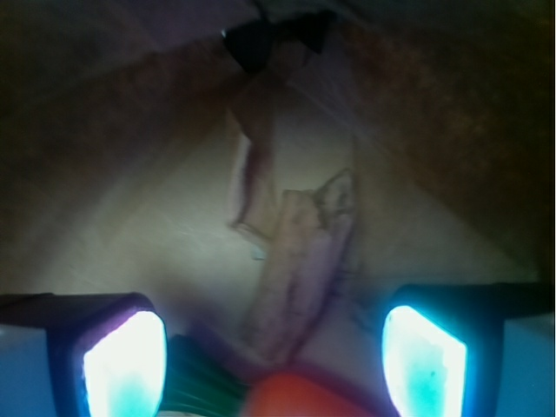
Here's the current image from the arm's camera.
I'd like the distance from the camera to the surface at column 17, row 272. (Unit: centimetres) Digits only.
10.4
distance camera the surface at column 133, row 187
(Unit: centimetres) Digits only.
10.7
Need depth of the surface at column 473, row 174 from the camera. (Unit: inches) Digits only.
3.7
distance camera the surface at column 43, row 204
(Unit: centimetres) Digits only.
10.0
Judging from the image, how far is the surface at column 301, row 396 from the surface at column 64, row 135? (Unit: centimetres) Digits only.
12.0
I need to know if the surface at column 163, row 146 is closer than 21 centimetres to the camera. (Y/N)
Y
